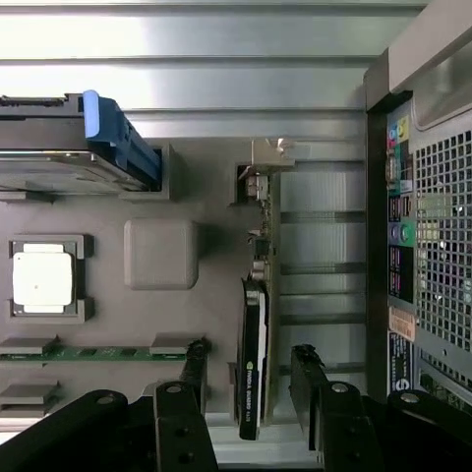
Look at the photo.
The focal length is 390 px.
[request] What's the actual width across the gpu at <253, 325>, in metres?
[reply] 0.017 metres.
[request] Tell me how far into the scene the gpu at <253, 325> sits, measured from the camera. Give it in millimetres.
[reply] 220 millimetres.
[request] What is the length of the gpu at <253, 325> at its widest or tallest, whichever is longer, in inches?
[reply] 3.7 inches.
